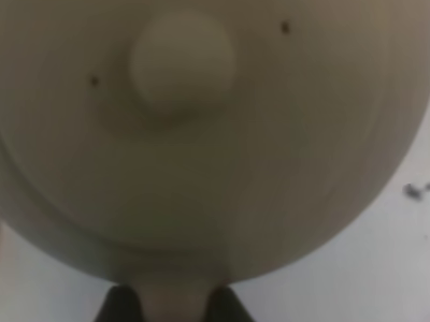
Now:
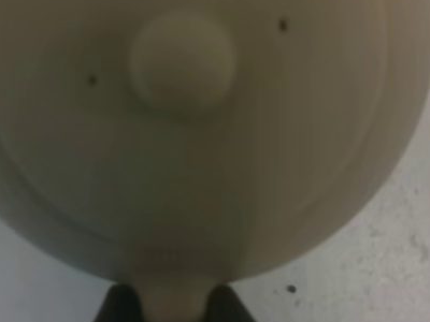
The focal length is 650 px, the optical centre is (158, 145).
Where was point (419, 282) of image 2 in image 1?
hidden
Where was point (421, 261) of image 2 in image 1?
hidden
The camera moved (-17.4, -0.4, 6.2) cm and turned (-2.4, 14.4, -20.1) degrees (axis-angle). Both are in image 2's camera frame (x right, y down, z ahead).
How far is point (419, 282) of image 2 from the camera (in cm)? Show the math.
In image 1: hidden, so can't triangulate
Estimated depth ≈ 18.7 cm
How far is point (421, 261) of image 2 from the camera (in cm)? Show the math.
In image 1: hidden, so can't triangulate
Estimated depth ≈ 18.5 cm
